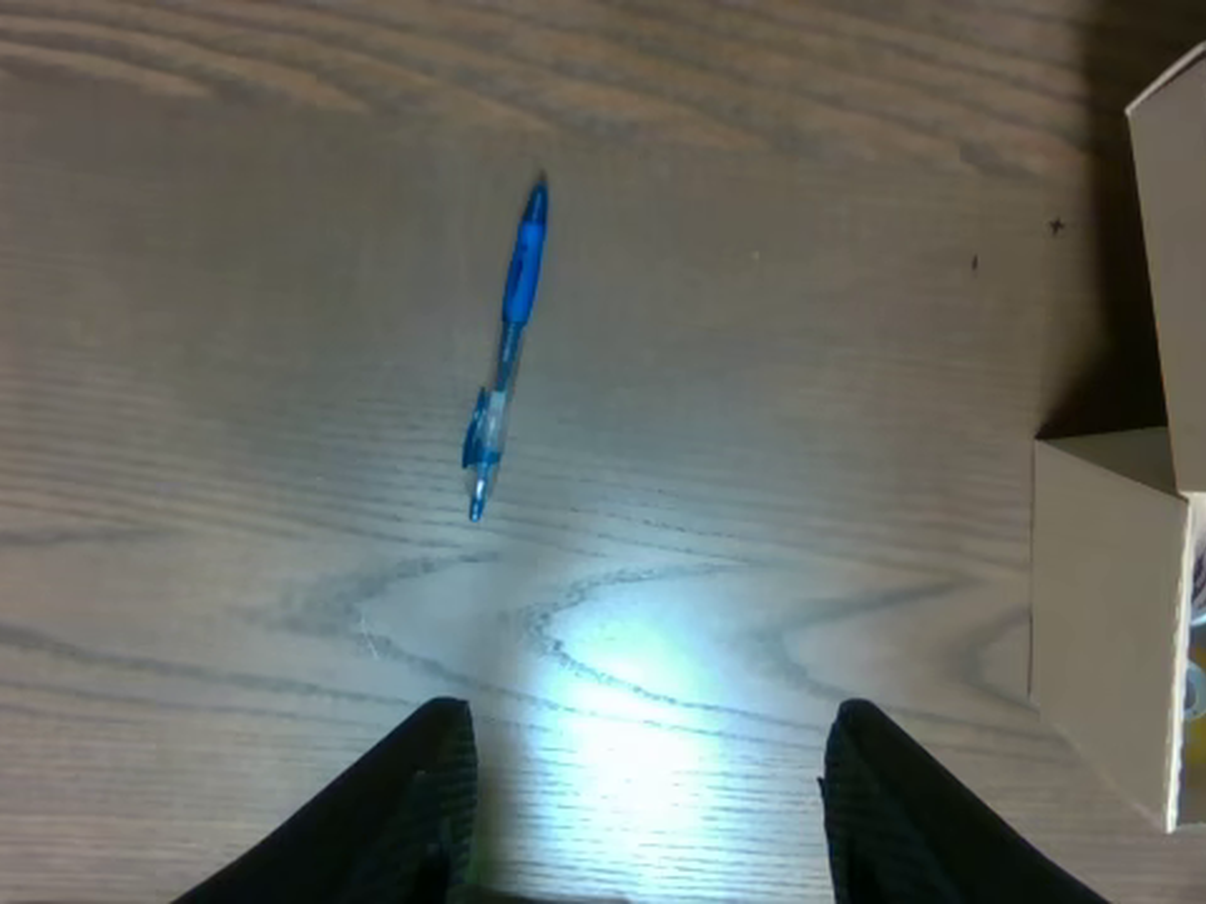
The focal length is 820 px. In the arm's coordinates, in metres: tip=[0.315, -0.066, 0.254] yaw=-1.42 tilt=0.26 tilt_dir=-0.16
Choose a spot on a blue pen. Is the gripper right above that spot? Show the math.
Blue pen: pixel (483, 438)
Spot straight below the gripper: (590, 403)
Gap right in the picture ≈ -0.046 m
Gap up in the picture ≈ -0.014 m
Picture right, in the arm's axes = (cos(yaw), sin(yaw)) = (cos(-1.42), sin(-1.42)) = (0.150, -0.989)
Picture up, in the arm's axes = (-sin(yaw), cos(yaw)) = (0.989, 0.150)
Move = gap right * picture right + gap up * picture up = -0.046 * (0.150, -0.989) + (-0.014) * (0.989, 0.150) = (-0.021, 0.043) m
New position = tip + move = (0.315, -0.066) + (-0.021, 0.043) = (0.294, -0.023) m
Length of the move = sqrt((-0.021)^2 + 0.043^2) = 0.048 m
Lined up (within 0.02 m)? 0.048 >= 0.02, so no
